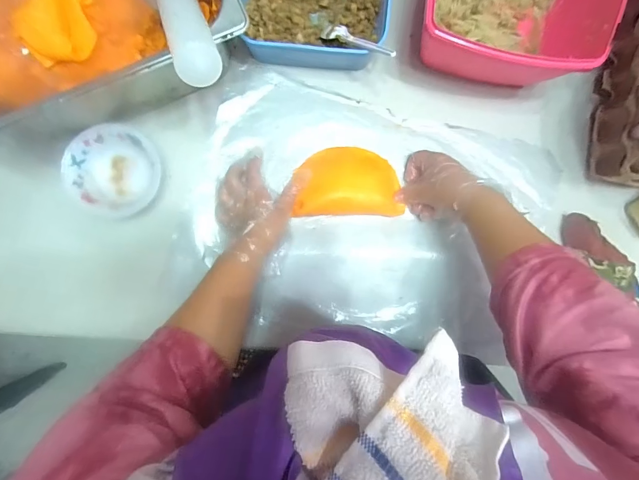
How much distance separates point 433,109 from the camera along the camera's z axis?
50.2cm

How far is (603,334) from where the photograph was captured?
0.268 metres

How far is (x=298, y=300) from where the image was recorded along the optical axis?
1.615ft

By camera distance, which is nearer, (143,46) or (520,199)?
(143,46)

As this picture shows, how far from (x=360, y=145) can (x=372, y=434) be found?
407 mm

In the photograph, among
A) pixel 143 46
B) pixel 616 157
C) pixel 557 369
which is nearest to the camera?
pixel 557 369

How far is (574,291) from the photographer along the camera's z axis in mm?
294

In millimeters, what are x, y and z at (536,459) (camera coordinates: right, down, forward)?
(113, 114, 181)

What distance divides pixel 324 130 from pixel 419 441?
1.381 feet

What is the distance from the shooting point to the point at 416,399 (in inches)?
6.59

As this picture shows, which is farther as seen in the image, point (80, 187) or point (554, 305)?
point (80, 187)

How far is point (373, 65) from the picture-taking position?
0.500 meters

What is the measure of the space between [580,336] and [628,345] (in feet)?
0.093

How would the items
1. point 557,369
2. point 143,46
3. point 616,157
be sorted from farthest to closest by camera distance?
point 616,157 > point 143,46 > point 557,369

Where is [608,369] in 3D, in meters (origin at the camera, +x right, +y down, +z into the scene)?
(0.210, 0.094, 0.253)

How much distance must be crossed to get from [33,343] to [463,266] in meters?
1.504

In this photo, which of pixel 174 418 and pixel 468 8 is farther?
pixel 468 8

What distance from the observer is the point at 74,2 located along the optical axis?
34.6 centimetres

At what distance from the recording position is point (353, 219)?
0.492 m

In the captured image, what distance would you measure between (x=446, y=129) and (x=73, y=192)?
1.722 feet

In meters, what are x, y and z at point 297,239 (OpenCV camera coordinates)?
(-0.032, -0.001, 0.495)

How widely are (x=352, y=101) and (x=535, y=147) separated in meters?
0.268

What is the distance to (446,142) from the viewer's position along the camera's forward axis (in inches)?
19.71
